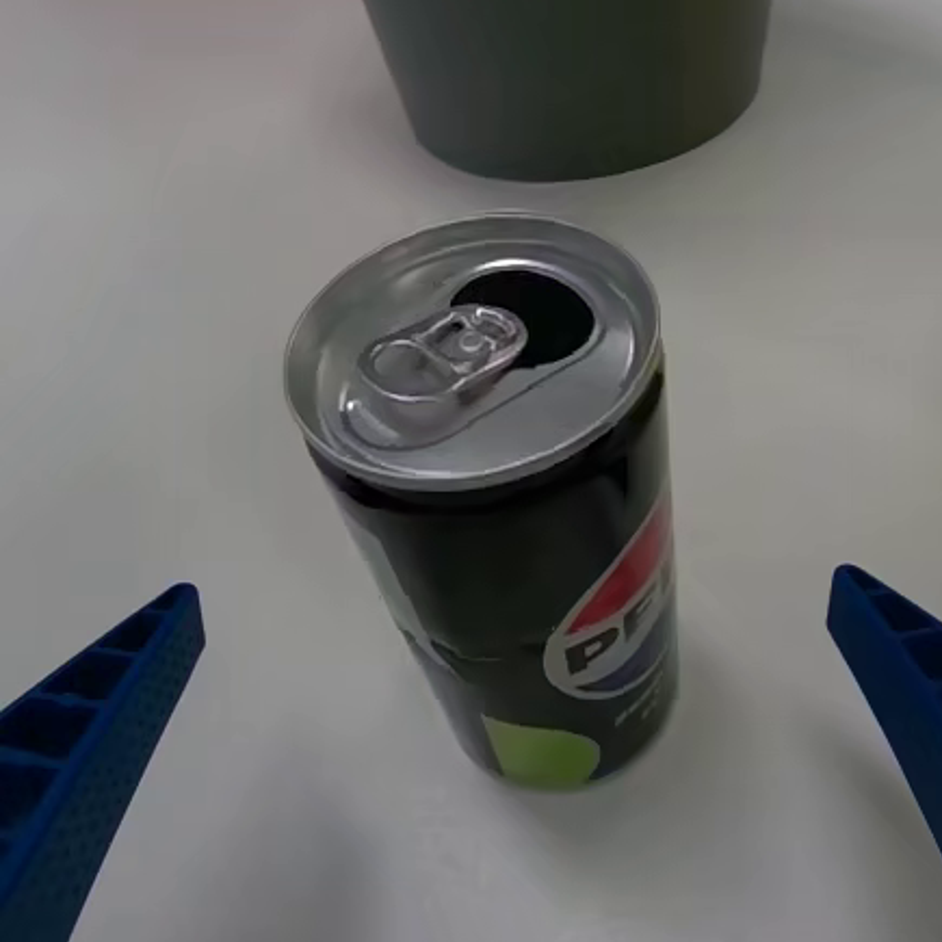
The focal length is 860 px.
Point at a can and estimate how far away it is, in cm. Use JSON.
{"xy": [486, 505], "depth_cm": 10.2}
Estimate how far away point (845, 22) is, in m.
0.382
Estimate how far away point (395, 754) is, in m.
0.175
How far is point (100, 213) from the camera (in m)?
0.361
